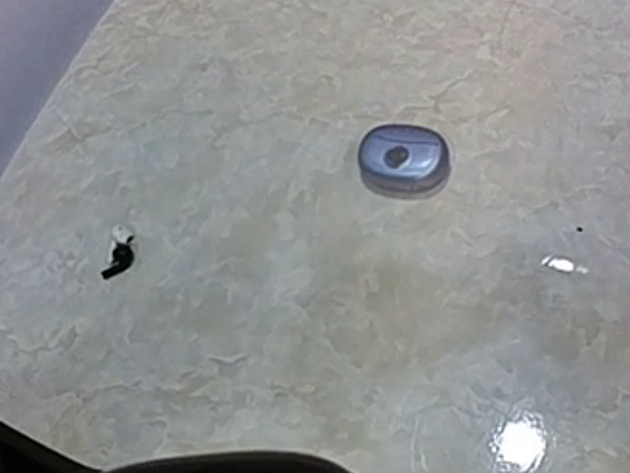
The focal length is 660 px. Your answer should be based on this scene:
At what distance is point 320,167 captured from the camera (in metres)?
0.484

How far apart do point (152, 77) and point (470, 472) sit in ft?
1.446

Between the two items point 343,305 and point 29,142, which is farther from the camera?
point 29,142

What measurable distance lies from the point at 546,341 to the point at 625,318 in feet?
0.172

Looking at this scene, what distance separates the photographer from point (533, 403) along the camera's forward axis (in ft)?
1.187

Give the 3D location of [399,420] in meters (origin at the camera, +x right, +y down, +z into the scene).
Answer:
(0.051, 0.110, 0.380)

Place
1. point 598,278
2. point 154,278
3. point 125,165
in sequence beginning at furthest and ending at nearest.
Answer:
point 125,165
point 154,278
point 598,278

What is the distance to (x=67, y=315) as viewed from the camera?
0.485 m

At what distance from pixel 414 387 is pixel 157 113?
0.332 metres

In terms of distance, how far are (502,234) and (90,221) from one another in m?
0.328

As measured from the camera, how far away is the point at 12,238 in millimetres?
542

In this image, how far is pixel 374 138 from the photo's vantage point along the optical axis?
451 millimetres

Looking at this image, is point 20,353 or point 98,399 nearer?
point 98,399

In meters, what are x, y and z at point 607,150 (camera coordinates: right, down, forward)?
(0.205, -0.062, 0.425)

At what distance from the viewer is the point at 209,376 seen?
1.402 ft

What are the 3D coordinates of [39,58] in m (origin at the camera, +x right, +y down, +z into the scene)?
(-0.301, -0.199, 0.658)

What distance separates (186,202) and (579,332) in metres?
0.303

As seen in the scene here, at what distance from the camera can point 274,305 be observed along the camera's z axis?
43.9 centimetres

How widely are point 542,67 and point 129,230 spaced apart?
34.8cm

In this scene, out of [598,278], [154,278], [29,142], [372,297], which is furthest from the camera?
[29,142]

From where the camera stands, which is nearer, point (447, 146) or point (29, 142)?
point (447, 146)

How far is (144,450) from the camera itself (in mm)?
413

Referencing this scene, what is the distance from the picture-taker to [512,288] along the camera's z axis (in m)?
0.399
